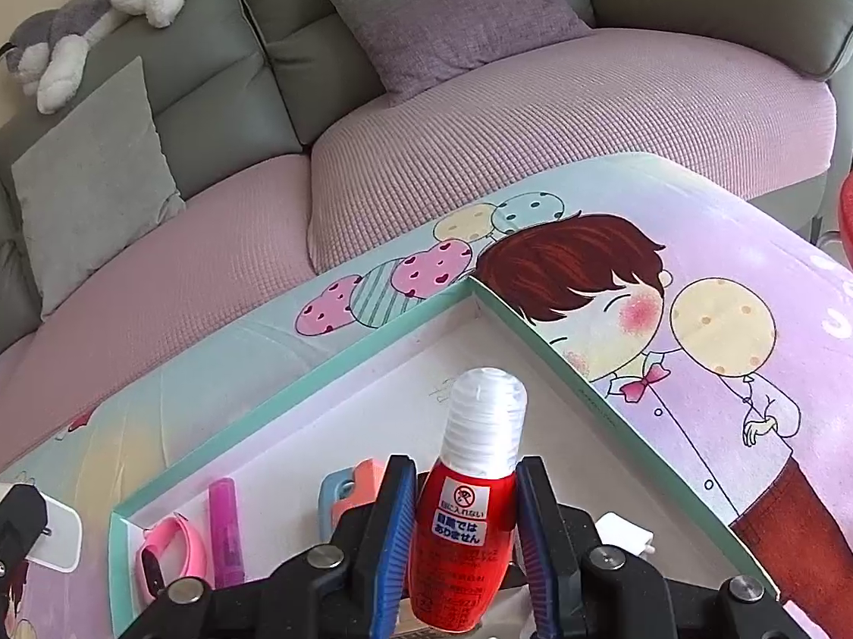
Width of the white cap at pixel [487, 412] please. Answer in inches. About 0.7 in across.
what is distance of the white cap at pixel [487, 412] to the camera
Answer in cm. Its depth is about 11.1 cm.
